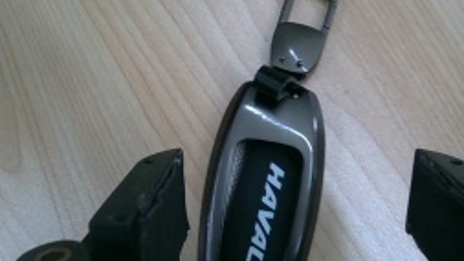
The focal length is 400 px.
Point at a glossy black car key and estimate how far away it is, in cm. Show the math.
Position in the image: (265, 170)
Opposite edges: (214, 144), (321, 163)
Size in the image = sqrt((321 - 214)**2 + (163 - 144)**2) = 109 px
Actual size ~ 3.8 cm
Distance from the camera = focal length * actual size / size in the image = 400 * 3.8 / 109 = 13.9 cm
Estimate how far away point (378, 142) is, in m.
0.16
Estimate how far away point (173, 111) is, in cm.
16.2
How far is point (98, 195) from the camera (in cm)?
15.6
